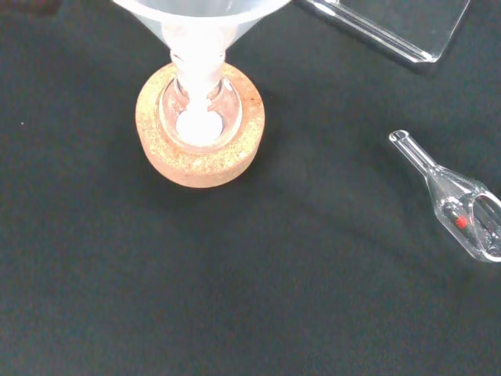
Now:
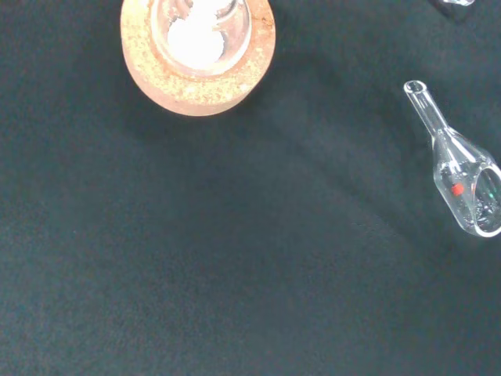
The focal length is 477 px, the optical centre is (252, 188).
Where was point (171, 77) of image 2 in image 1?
[180, 155]
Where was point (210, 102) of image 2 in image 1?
[215, 171]
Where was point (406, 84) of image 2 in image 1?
[391, 135]
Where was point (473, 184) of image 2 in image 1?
[471, 212]
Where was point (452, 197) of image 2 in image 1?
[458, 230]
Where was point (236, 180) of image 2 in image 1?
[250, 238]
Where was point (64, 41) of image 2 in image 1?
[93, 143]
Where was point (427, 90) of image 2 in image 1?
[409, 136]
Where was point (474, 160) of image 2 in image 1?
[469, 191]
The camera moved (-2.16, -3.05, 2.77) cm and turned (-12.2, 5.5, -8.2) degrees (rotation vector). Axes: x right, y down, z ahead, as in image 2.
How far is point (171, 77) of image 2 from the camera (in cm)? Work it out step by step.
In image 1: (180, 155)
Lens distortion: small
Without the rotation = (180, 155) rotated by (12.2, -5.5, 8.2) degrees = (142, 34)
Disparity in y = 34 - 77 = -43 px
Pixels from centre = 34 - 188 = -154 px
Depth = (focal length * move down - pixels from centre * move ahead) / disparity = (477 * (-3.05) - (-154) * 2.77) / (-43) = (-1454.85 - (-426.58)) / (-43) = -1028.27 / (-43) = 23.9 cm
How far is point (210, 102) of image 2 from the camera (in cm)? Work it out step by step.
In image 1: (215, 171)
Lens distortion: small
Without the rotation = (215, 171) rotated by (12.2, -5.5, 8.2) degrees = (177, 58)
Disparity in y = 58 - 102 = -44 px
Pixels from centre = 58 - 188 = -130 px
Depth = (focal length * move down - pixels from centre * move ahead) / disparity = (477 * (-3.05) - (-130) * 2.77) / (-44) = (-1454.85 - (-360.1)) / (-44) = -1094.75 / (-44) = 24.9 cm
